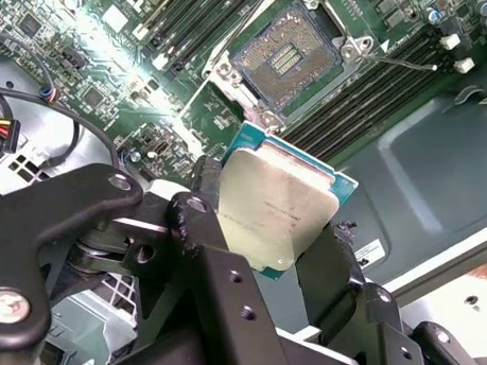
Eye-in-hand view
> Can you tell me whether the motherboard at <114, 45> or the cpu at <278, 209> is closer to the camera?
The cpu.
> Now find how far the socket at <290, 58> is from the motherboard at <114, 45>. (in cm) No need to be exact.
12 centimeters.
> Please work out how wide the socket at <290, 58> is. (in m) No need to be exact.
0.06 meters.
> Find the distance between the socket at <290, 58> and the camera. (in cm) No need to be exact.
29 centimeters.
